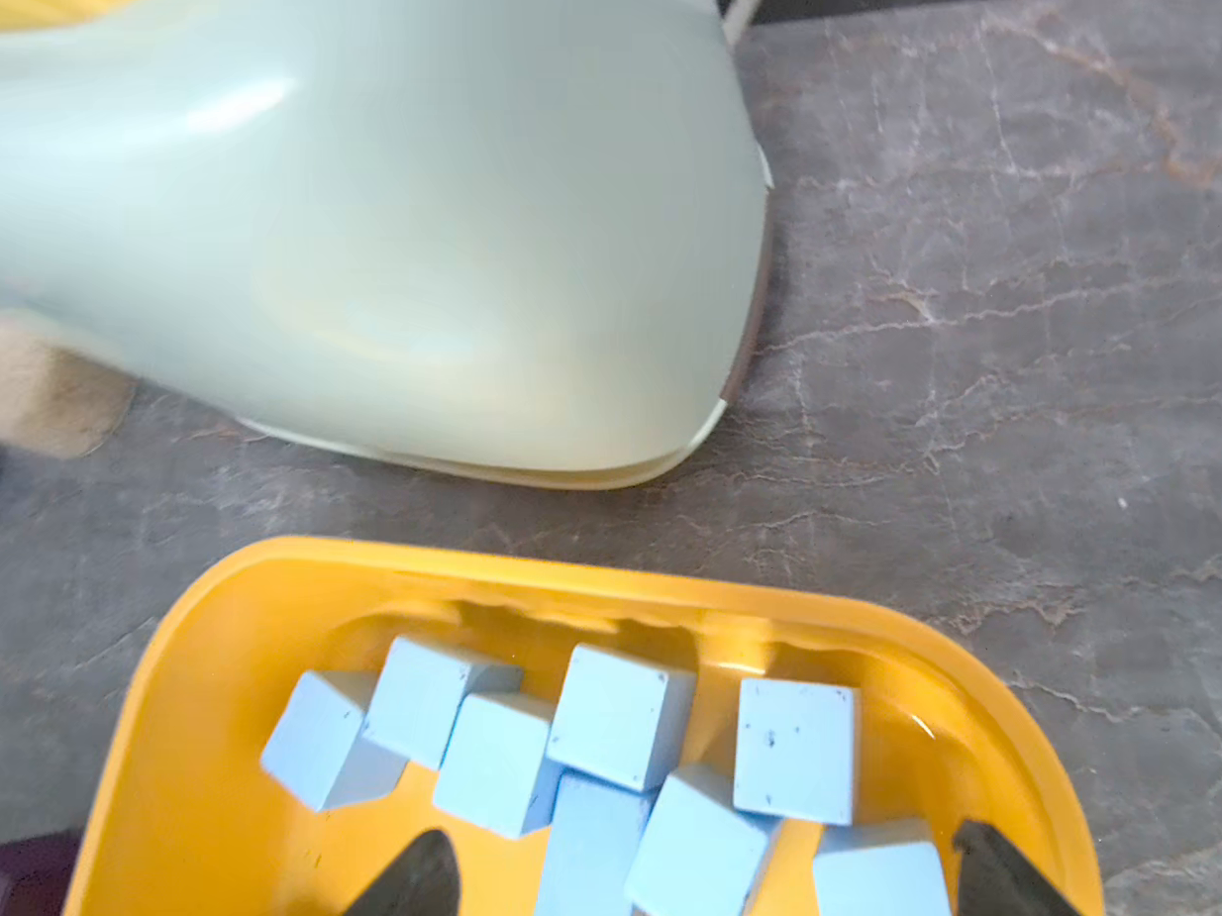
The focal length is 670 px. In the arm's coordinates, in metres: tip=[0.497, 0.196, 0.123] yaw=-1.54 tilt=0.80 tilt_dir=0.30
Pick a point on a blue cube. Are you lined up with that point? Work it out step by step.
Blue cube: pixel (702, 856)
Spot straight below the gripper: (792, 791)
Offset right in the image ~ -0.023 m
Offset up in the image ~ -0.015 m
Image right, in the arm's axes = (cos(yaw), sin(yaw)) = (cos(-1.54), sin(-1.54)) = (0.031, -1.000)
Image up, in the arm's axes = (-sin(yaw), cos(yaw)) = (1.000, 0.031)
Move = offset right * image right + offset up * image up = -0.023 * (0.031, -1.000) + (-0.015) * (1.000, 0.031) = (-0.016, 0.023) m
Goal = tip + move = (0.497, 0.196) + (-0.016, 0.023) = (0.481, 0.219) m
Distance to move = sqrt((-0.016)**2 + 0.023**2) = 0.028 m
Lined up (within 0.02 m)? 0.028 >= 0.02, so no
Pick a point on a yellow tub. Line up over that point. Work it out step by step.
Yellow tub: pixel (221, 875)
Spot straight below the gripper: (792, 791)
Offset right in the image ~ -0.185 m
Offset up in the image ~ -0.031 m
Image right, in the arm's axes = (cos(yaw), sin(yaw)) = (cos(-1.54), sin(-1.54)) = (0.031, -1.000)
Image up, in the arm's axes = (-sin(yaw), cos(yaw)) = (1.000, 0.031)
Move = offset right * image right + offset up * image up = -0.185 * (0.031, -1.000) + (-0.031) * (1.000, 0.031) = (-0.037, 0.184) m
Goal = tip + move = (0.497, 0.196) + (-0.037, 0.184) = (0.460, 0.380) m
Distance to move = sqrt((-0.037)**2 + 0.184**2) = 0.188 m
Lined up before moving (within 0.02 m)? 0.188 >= 0.02, so no
